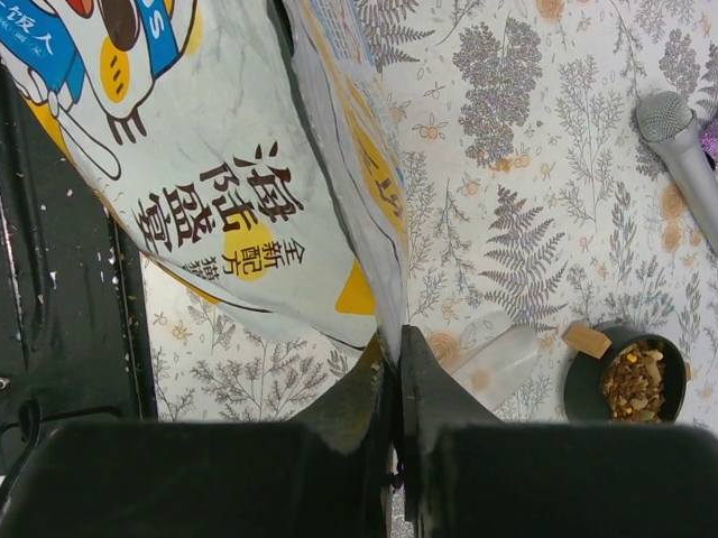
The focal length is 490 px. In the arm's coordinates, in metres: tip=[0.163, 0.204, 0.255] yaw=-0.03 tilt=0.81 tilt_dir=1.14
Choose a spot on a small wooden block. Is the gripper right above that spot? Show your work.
Small wooden block: pixel (583, 339)
Where the gripper would land: (283, 255)
Error right in the picture ≈ 0.280 m
Error up in the picture ≈ -0.094 m
Picture right, in the arm's axes = (cos(yaw), sin(yaw)) = (cos(-0.03), sin(-0.03)) = (1.000, -0.030)
Picture up, in the arm's axes = (-sin(yaw), cos(yaw)) = (0.030, 1.000)
Move = error right × picture right + error up × picture up = 0.280 × (1.000, -0.030) + (-0.094) × (0.030, 1.000) = (0.277, -0.102) m
Goal = tip + move = (0.163, 0.204) + (0.277, -0.102) = (0.440, 0.102) m
Length of the move = √(0.277² + (-0.102)²) = 0.295 m
Lined up (within 0.02 m)? 0.295 ≥ 0.02, so no
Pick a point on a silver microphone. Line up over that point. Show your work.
Silver microphone: pixel (665, 118)
Where the gripper would land: (283, 255)
Error right in the picture ≈ 0.354 m
Error up in the picture ≈ 0.116 m
Picture right, in the arm's axes = (cos(yaw), sin(yaw)) = (cos(-0.03), sin(-0.03)) = (1.000, -0.030)
Picture up, in the arm's axes = (-sin(yaw), cos(yaw)) = (0.030, 1.000)
Move = error right × picture right + error up × picture up = 0.354 × (1.000, -0.030) + 0.116 × (0.030, 1.000) = (0.357, 0.105) m
Goal = tip + move = (0.163, 0.204) + (0.357, 0.105) = (0.520, 0.309) m
Length of the move = √(0.357² + 0.105²) = 0.372 m
Lined up already (within 0.02 m)? 0.372 ≥ 0.02, so no
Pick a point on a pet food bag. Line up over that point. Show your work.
Pet food bag: pixel (203, 100)
Where the gripper would land: (283, 255)
Error right in the picture ≈ -0.051 m
Error up in the picture ≈ 0.073 m
Picture right, in the arm's axes = (cos(yaw), sin(yaw)) = (cos(-0.03), sin(-0.03)) = (1.000, -0.030)
Picture up, in the arm's axes = (-sin(yaw), cos(yaw)) = (0.030, 1.000)
Move = error right × picture right + error up × picture up = -0.051 × (1.000, -0.030) + 0.073 × (0.030, 1.000) = (-0.049, 0.075) m
Goal = tip + move = (0.163, 0.204) + (-0.049, 0.075) = (0.114, 0.279) m
Length of the move = √((-0.049)² + 0.075²) = 0.090 m
Lined up already (within 0.02 m)? 0.090 ≥ 0.02, so no
